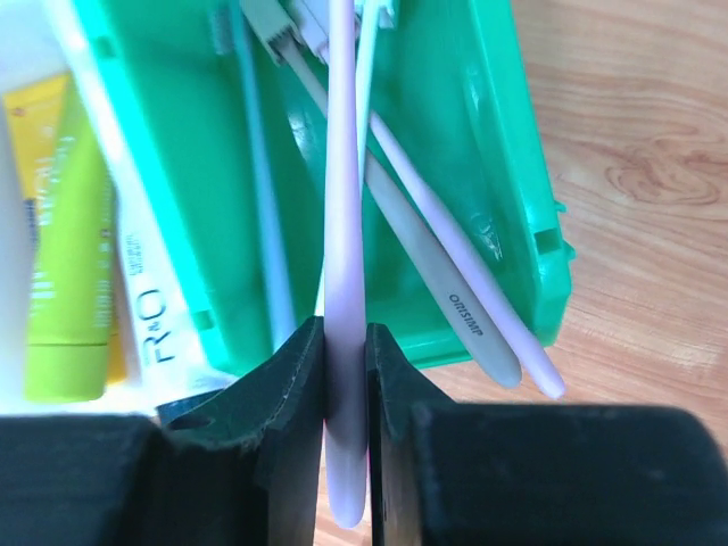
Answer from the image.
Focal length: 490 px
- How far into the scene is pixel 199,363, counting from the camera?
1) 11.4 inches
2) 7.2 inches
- 2
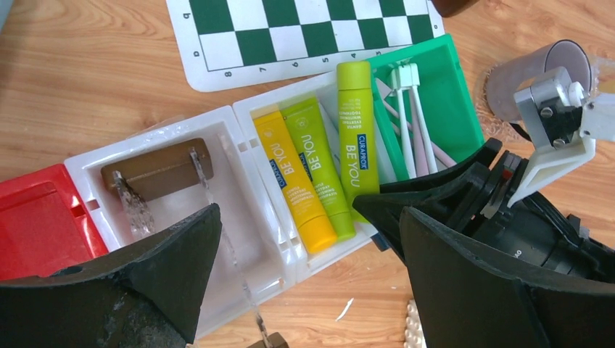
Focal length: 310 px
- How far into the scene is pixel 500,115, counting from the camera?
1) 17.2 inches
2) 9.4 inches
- 1
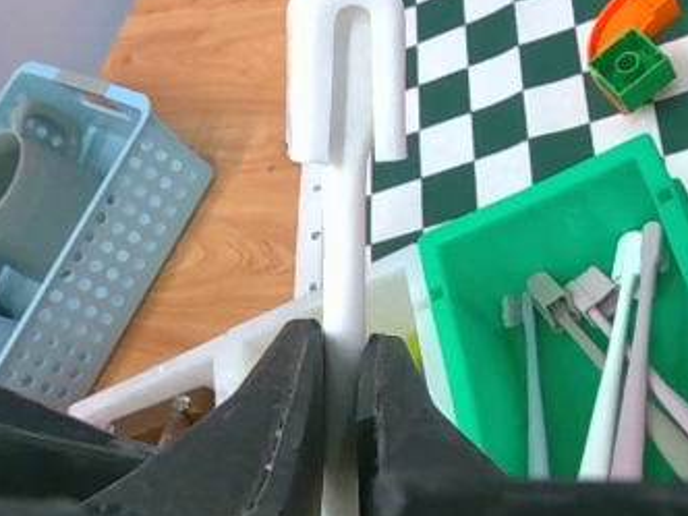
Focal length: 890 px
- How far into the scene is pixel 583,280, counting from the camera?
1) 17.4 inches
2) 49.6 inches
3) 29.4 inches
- 1
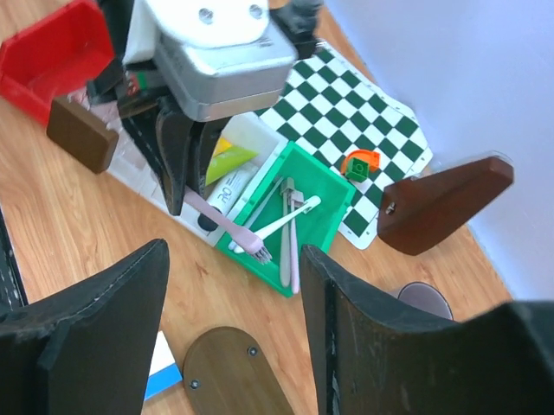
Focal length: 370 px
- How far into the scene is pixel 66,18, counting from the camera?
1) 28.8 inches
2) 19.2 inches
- 2
